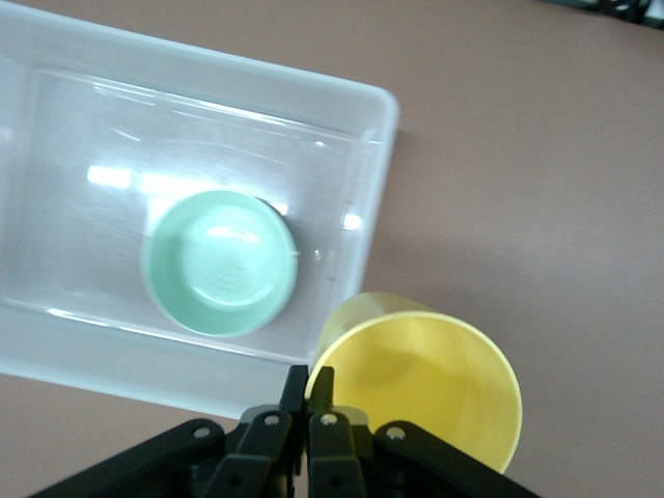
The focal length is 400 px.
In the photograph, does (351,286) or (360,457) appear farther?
(351,286)

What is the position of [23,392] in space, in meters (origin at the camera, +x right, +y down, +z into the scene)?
(-0.285, 0.127, 0.365)

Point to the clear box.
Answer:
(62, 354)

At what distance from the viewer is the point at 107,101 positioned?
13.66 inches

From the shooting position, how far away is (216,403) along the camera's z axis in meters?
0.288

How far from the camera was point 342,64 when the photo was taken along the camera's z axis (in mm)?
354

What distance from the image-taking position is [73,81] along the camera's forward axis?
345 mm

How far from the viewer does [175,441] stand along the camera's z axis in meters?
0.106

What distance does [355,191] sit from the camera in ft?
1.177

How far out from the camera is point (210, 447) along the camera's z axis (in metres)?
0.106

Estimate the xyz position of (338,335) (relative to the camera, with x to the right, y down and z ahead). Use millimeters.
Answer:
(1, 29, 144)

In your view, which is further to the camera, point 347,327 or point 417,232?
point 417,232

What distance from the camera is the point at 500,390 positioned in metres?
0.161

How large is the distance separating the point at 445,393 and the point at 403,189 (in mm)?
211

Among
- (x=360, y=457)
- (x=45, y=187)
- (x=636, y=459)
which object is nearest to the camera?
(x=360, y=457)

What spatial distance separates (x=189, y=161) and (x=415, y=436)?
12.46 inches

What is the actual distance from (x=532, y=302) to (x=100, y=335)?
0.392 metres

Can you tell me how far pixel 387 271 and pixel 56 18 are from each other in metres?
0.302
